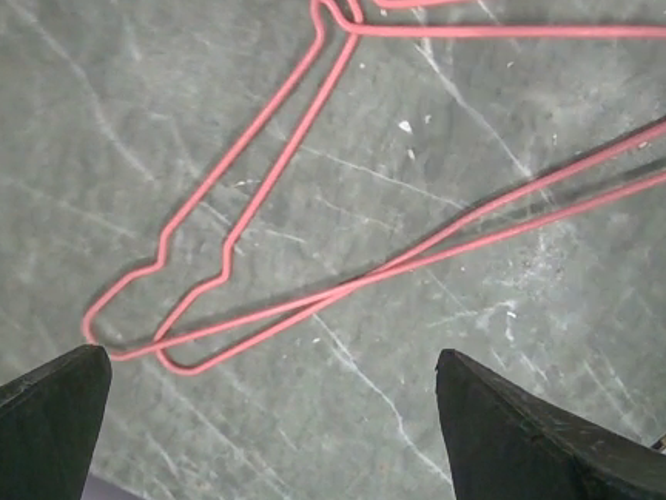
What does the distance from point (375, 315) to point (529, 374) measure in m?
0.090

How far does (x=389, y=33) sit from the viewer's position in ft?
0.843

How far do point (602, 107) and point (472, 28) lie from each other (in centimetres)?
6.7

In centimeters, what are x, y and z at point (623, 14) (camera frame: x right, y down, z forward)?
(11.5, -9.3, 25.3)

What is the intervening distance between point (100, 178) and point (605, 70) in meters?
0.240

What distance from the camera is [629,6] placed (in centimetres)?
25.2

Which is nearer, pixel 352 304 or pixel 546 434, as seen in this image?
pixel 546 434

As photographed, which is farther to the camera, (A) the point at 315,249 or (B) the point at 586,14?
(A) the point at 315,249

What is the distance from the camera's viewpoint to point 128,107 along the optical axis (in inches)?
11.45

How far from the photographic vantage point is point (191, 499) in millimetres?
401

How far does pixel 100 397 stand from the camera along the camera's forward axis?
150 mm

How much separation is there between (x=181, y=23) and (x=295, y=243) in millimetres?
116

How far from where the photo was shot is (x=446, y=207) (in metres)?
0.295

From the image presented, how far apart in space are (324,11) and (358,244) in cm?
10.9

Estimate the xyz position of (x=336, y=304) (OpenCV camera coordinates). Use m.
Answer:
(0.002, 0.030, 0.324)

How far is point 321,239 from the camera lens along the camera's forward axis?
30.9 centimetres

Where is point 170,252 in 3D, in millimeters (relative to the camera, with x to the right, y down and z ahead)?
(-88, 1, 322)

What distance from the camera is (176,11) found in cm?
27.0

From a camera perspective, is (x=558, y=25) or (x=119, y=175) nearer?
(x=558, y=25)

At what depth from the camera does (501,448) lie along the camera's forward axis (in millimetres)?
111

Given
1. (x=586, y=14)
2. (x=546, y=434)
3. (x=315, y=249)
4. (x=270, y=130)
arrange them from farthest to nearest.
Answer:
1. (x=315, y=249)
2. (x=270, y=130)
3. (x=586, y=14)
4. (x=546, y=434)

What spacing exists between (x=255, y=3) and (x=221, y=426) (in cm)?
24.3

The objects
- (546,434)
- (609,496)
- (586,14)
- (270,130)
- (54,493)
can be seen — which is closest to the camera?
(609,496)
